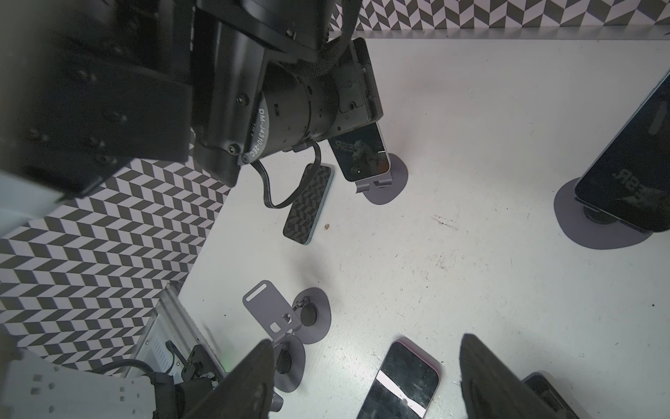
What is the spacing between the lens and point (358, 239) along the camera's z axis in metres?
0.393

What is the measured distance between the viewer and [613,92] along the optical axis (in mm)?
288

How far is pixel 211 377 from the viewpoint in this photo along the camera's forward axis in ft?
1.448

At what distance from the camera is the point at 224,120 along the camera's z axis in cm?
12.3

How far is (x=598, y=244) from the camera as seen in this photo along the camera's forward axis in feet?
0.844

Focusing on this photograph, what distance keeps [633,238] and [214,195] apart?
31.29 inches

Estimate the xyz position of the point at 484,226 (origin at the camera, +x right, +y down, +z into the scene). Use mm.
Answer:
(166, 7, 313)

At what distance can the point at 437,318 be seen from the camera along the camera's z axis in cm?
31.0

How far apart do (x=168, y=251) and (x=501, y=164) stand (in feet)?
2.475

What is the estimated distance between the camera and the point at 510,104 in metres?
0.340

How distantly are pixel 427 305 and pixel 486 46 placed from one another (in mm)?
398

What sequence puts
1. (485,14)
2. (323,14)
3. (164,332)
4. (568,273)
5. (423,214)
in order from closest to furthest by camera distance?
(323,14) < (568,273) < (423,214) < (485,14) < (164,332)

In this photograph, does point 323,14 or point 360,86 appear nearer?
point 323,14

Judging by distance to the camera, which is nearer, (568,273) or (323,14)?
(323,14)

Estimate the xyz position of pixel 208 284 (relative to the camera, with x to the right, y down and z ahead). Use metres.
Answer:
(-0.356, 0.141, 0.542)

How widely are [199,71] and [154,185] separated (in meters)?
0.572

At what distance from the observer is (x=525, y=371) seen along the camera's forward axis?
0.258 m

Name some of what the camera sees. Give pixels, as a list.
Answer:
- dark phone [362, 152]
- grey phone stand [393, 182]
